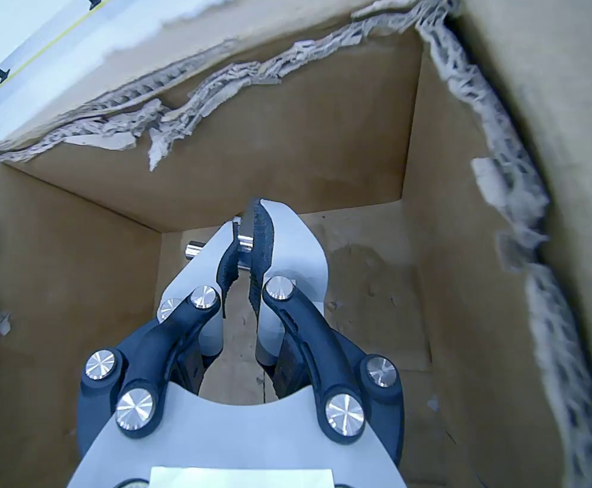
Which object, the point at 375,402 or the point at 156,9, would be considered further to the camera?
the point at 156,9

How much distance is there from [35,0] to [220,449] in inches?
138.10

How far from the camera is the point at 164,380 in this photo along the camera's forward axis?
69 millimetres

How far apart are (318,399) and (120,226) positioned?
0.721 ft

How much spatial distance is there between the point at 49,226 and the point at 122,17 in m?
2.428

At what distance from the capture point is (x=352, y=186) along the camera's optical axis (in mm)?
199

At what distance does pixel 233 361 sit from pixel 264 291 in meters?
0.169

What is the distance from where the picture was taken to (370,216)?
0.731 feet

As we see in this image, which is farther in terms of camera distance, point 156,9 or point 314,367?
point 156,9

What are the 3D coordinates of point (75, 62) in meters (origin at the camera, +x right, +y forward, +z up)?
(-1.632, 1.727, 1.334)

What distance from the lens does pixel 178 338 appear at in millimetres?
73

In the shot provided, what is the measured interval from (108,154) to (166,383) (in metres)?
0.134

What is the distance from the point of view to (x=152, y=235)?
258 millimetres

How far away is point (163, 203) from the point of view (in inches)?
8.23

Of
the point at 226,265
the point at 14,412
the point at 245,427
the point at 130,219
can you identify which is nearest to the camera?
the point at 245,427

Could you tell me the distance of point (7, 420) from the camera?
0.438 feet

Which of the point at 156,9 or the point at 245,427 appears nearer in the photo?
the point at 245,427

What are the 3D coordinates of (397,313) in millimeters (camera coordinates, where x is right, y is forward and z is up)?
(63, 201, -46)

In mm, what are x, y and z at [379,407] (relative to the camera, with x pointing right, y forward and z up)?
(21, 80, -43)

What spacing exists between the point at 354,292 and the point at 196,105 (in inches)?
6.25

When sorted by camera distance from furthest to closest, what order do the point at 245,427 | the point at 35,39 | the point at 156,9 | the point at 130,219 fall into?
the point at 35,39
the point at 156,9
the point at 130,219
the point at 245,427

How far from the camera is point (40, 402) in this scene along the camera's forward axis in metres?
0.152

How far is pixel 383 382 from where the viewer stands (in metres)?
0.082
